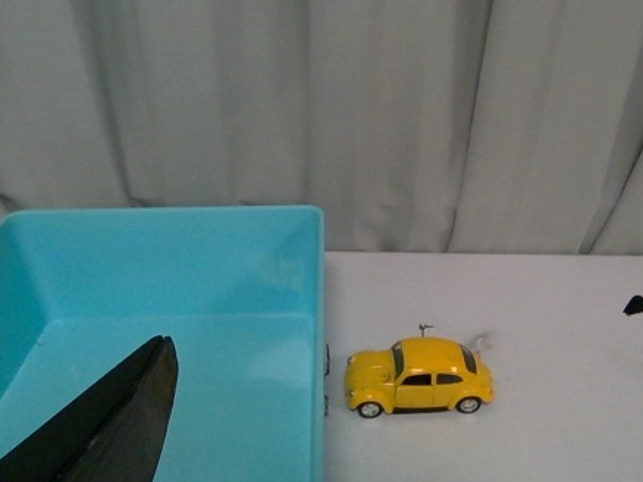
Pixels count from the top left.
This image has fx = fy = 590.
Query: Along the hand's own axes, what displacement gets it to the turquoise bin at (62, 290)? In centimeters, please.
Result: You'd move 24.3 cm left, 22.0 cm down and 30.5 cm forward.
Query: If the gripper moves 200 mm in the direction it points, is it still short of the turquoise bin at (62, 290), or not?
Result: Yes.
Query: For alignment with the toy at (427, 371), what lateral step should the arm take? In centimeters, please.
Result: Maybe 4.4 cm right.
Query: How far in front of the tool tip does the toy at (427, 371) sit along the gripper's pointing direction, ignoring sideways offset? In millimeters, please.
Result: It's 213 mm.
